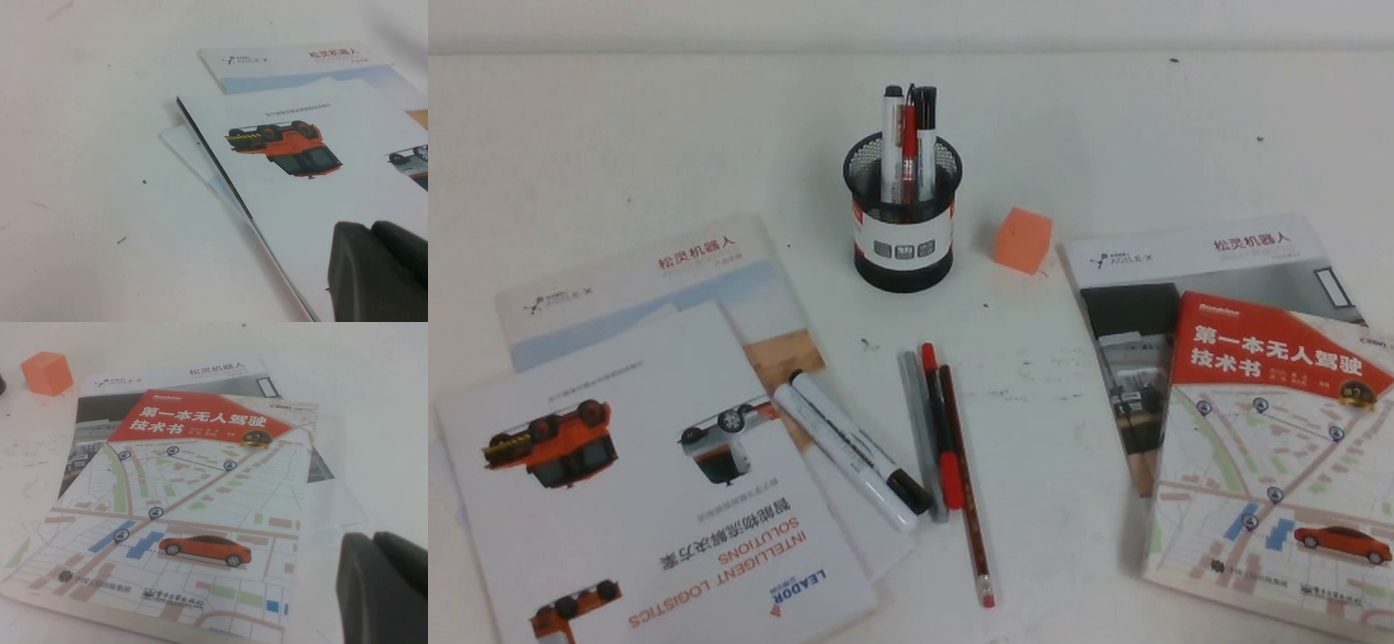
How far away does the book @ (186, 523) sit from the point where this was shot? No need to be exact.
0.28 m

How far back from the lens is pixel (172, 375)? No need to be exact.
0.48 m

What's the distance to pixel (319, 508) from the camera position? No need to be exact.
0.30 m

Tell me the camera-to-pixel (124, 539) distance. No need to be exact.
0.27 m

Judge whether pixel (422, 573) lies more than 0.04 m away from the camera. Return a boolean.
true

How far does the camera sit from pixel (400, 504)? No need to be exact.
0.30 m

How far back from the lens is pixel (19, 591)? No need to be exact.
0.26 m

